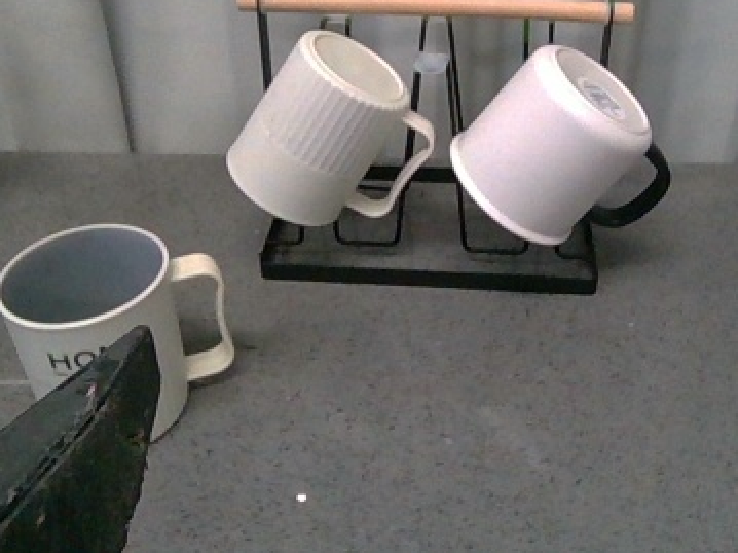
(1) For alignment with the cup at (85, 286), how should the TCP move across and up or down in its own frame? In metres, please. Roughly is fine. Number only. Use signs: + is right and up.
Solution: [-0.19, -0.21]
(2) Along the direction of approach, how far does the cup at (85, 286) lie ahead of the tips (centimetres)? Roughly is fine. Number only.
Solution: 27
